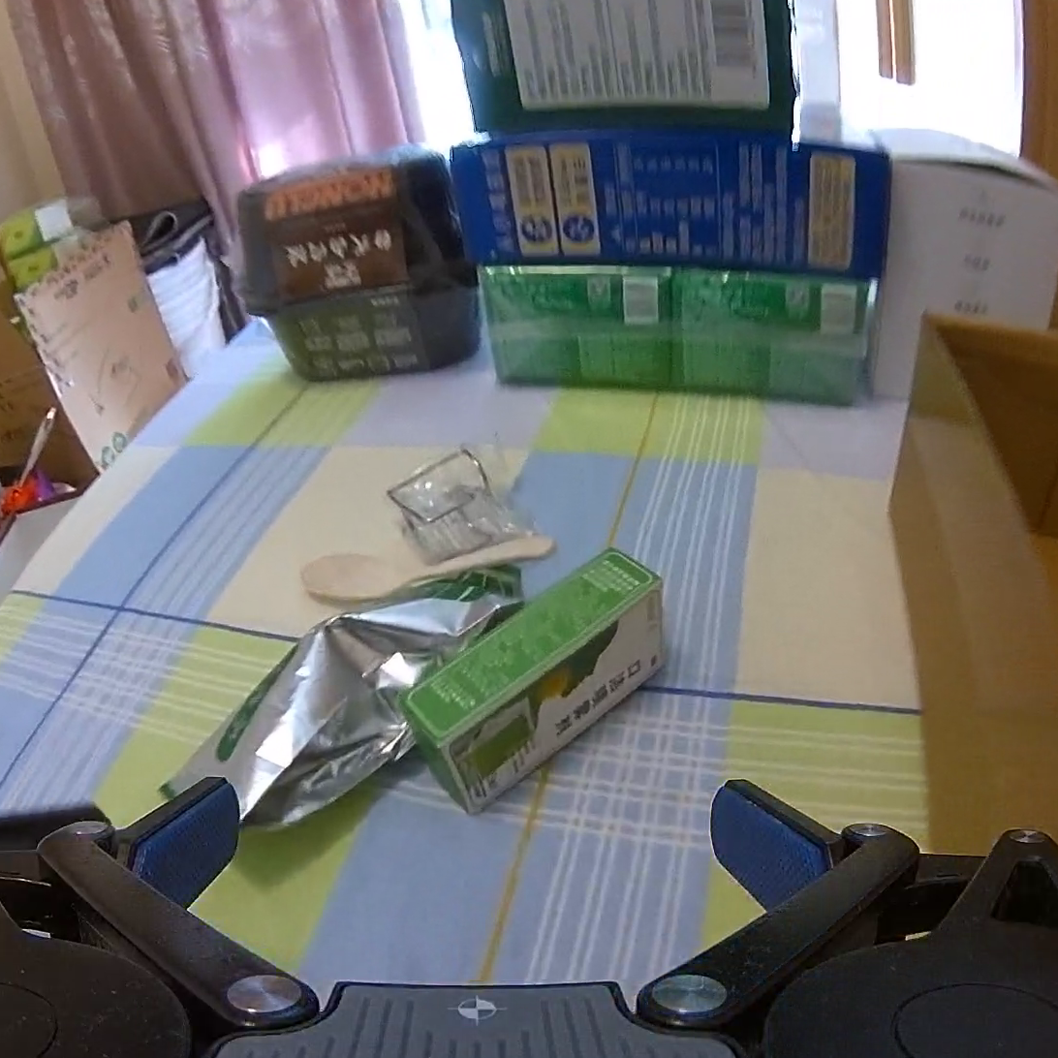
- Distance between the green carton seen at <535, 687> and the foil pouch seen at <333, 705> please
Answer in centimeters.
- I'd say 8.8cm.
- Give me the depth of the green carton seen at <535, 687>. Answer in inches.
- I'd estimate 10.8in.
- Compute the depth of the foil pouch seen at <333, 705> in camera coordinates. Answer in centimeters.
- The camera is 30.2cm from the foil pouch seen at <333, 705>.
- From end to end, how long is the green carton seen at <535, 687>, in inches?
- Looks like 4.6in.
